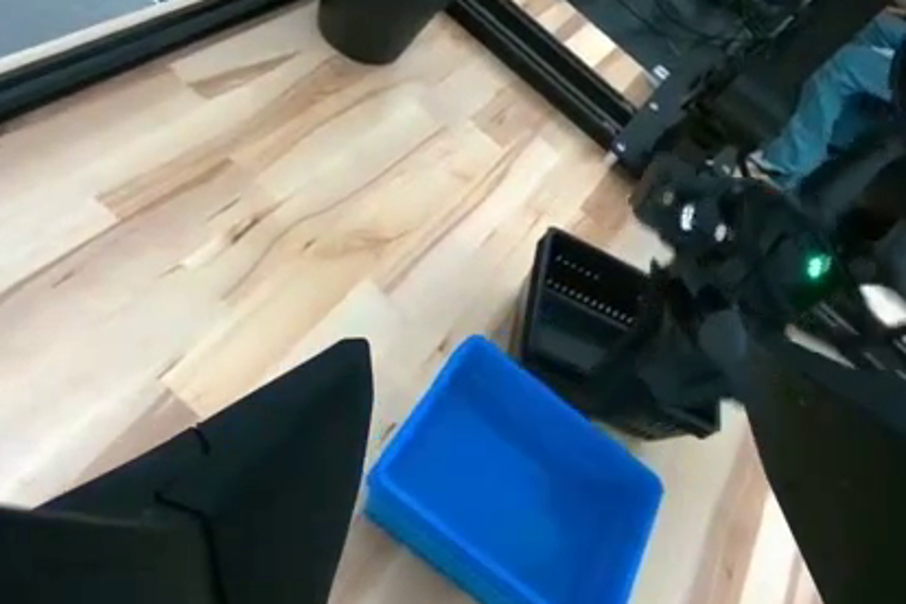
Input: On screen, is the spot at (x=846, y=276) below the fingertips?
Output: Nope.
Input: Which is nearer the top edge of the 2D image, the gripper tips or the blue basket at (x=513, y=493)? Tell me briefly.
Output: The gripper tips are nearer the top of the 2D image than the blue basket at (x=513, y=493).
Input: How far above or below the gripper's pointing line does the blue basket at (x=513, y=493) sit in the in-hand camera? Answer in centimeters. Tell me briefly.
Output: The blue basket is 24.9 cm down.
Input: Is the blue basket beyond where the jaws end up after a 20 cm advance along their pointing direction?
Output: yep
